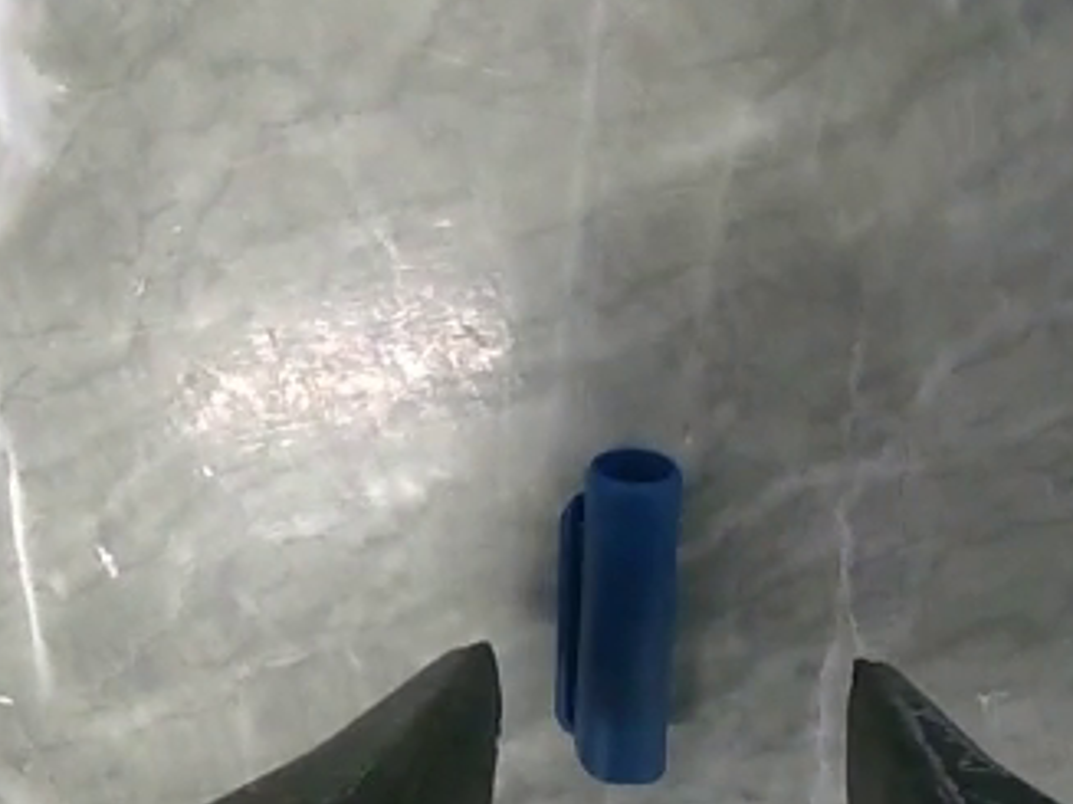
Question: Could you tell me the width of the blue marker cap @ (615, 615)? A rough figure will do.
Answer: 15 mm

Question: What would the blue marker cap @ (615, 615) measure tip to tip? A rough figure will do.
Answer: 42 mm

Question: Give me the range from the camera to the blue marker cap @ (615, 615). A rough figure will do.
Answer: 150 mm

